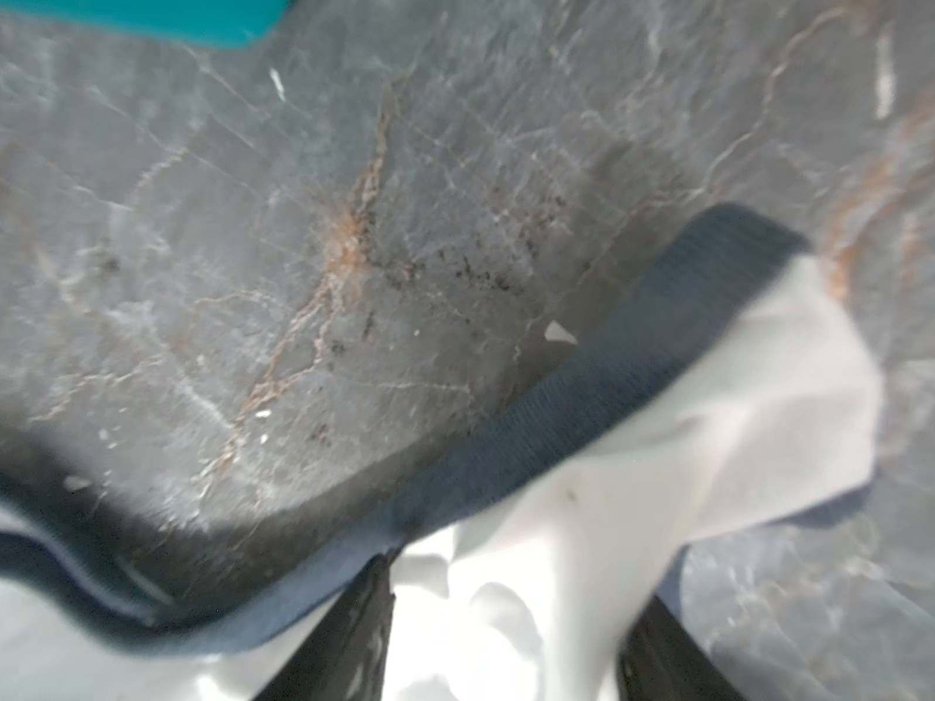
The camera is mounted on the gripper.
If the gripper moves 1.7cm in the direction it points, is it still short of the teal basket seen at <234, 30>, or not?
Yes.
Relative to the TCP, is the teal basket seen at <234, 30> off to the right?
No.
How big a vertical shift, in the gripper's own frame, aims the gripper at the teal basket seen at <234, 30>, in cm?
up 10.7
